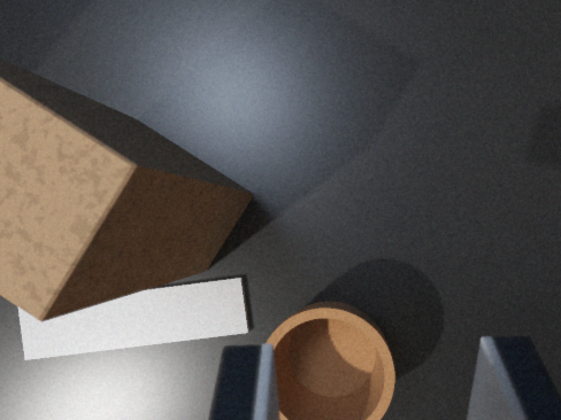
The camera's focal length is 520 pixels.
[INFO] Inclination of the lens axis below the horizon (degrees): 80
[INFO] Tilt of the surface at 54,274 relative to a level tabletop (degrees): 0
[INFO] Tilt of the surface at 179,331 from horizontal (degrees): 0
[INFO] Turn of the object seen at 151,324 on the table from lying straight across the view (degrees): 8
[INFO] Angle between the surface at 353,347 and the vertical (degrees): 90
